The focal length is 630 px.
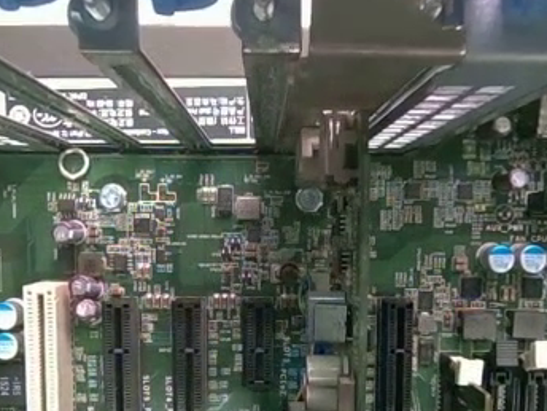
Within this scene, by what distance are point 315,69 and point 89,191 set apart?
11.6 centimetres

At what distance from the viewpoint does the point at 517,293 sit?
18.8 centimetres

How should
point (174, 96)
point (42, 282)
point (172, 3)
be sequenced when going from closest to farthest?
point (172, 3)
point (174, 96)
point (42, 282)

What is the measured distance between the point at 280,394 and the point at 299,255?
43 mm

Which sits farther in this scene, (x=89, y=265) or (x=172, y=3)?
(x=89, y=265)

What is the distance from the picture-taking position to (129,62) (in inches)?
3.43

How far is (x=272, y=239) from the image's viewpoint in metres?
0.19

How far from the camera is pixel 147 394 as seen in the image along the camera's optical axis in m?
0.18

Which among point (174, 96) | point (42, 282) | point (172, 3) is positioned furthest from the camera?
point (42, 282)

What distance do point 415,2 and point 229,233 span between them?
0.384ft

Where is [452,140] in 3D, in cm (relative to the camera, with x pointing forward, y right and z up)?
(18.9, 5.3, 1.9)

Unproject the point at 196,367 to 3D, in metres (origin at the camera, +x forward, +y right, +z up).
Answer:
(0.185, -0.023, -0.049)

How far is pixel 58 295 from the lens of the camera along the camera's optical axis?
174 millimetres

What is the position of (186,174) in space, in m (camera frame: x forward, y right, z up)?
(0.188, -0.026, 0.009)

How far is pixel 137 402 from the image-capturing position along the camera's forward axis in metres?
0.18

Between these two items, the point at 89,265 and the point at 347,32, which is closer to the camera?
the point at 347,32

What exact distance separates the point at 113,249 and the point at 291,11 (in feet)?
0.40

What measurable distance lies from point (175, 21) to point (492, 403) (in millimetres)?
152

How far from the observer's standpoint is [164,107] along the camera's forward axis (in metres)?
0.12

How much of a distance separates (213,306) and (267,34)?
118 mm

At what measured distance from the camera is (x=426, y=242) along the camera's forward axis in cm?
18.8

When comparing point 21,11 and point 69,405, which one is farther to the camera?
point 69,405

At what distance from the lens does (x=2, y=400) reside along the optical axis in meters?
0.18
